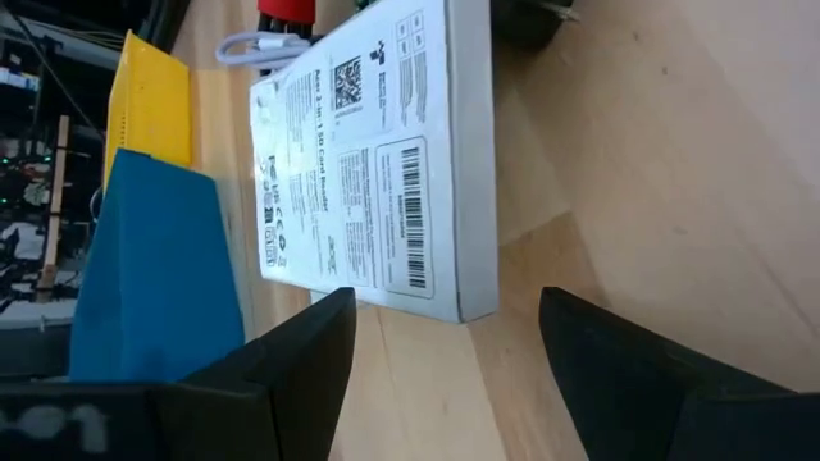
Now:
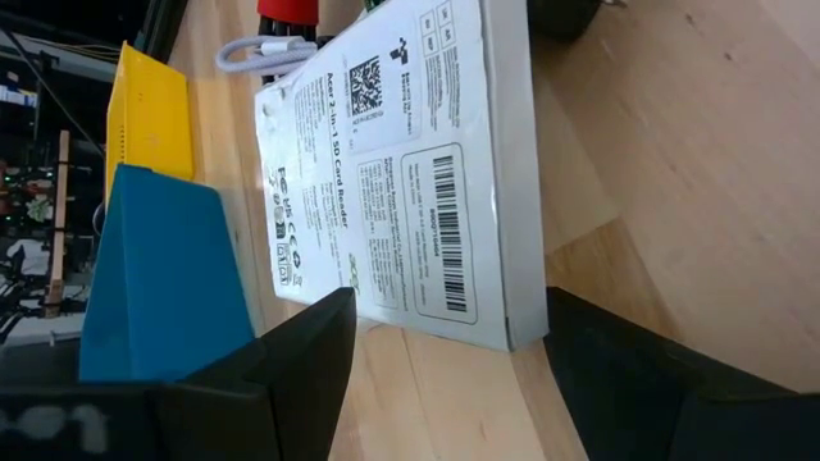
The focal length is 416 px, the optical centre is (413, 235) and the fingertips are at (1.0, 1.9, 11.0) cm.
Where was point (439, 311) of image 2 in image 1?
[403, 287]
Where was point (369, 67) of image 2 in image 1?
[352, 65]
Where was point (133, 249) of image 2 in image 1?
[128, 230]
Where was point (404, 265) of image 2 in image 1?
[375, 246]
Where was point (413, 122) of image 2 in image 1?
[386, 116]
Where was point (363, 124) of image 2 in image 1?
[344, 118]
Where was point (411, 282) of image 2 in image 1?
[380, 261]
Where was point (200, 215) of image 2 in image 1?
[195, 202]
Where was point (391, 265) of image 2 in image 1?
[364, 246]
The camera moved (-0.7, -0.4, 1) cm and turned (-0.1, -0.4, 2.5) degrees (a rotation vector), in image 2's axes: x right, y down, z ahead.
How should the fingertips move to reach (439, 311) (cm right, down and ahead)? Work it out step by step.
Match in image 1: (403, 287)
Lens distortion: small
Without the rotation = (403, 287) rotated by (0.1, 0.4, -2.5) degrees = (408, 287)
Disparity in x = 408 − 439 = -31 px
Pixels from centre = 408 − 413 = -5 px
Depth = (focal length × move right − pixels from centre × move ahead) ÷ disparity = (416 × (-0.7) − (-5) × 1) ÷ (-31) = (-291.2 − (-5)) ÷ (-31) = -286.2 ÷ (-31) = 9.2 cm
Right of the camera = (x − centre x) × depth ÷ focal length = (439 − 413) × 9.2 ÷ 416 = 0.6 cm
Down from the camera = (y − centre y) × depth ÷ focal length = (311 − 235) × 9.2 ÷ 416 = 1.7 cm
From the fingertips = (right, down, depth) − fingertips = (0.6, 1.7, 9.2) − (1.0, 1.9, 11.0) = (-0.4, -0.2, -1.8) cm
Would the fingertips close on that exact spot? yes
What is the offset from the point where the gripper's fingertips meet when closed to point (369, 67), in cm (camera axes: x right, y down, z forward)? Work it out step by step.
Match in image 1: (352, 65)
Lens distortion: small
Without the rotation = (352, 65) rotated by (0.1, 0.4, -2.5) degrees = (348, 67)
Disparity in x = 348 − 369 = -21 px
Pixels from centre = 348 − 413 = -65 px
Depth = (focal length × move right − pixels from centre × move ahead) ÷ disparity = (416 × (-0.7) − (-65) × 1) ÷ (-21) = (-291.2 − (-65)) ÷ (-21) = -226.2 ÷ (-21) = 10.8 cm
Right of the camera = (x − centre x) × depth ÷ focal length = (369 − 413) × 10.8 ÷ 416 = -1.1 cm
Down from the camera = (y − centre y) × depth ÷ focal length = (67 − 235) × 10.8 ÷ 416 = -4.4 cm
From the fingertips = (right, down, depth) − fingertips = (-1.1, -4.4, 10.8) − (1.0, 1.9, 11.0) = (-2.1, -6.3, -0.2) cm
Would the fingertips close on that exact spot? no
